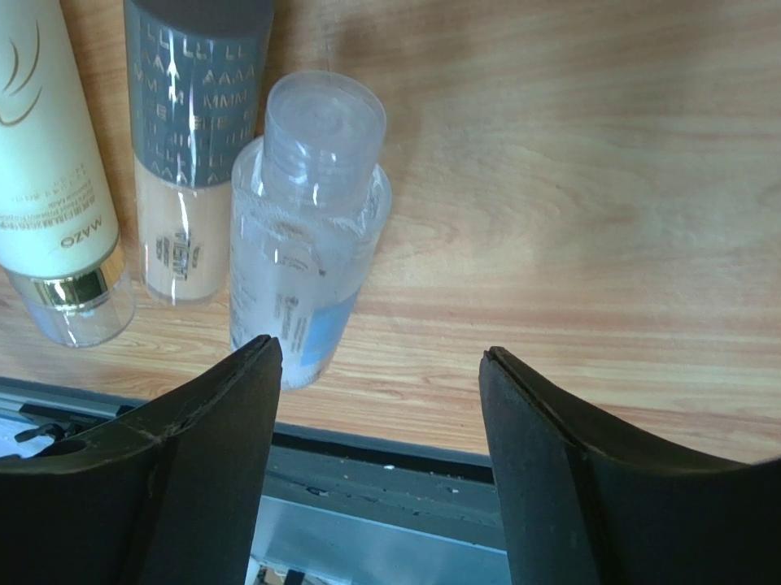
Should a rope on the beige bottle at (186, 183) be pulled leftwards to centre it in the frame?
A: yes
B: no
B: no
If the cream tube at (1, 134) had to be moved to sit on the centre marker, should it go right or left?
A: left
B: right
B: right
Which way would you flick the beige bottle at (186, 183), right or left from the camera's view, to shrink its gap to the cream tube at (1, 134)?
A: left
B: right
A: left
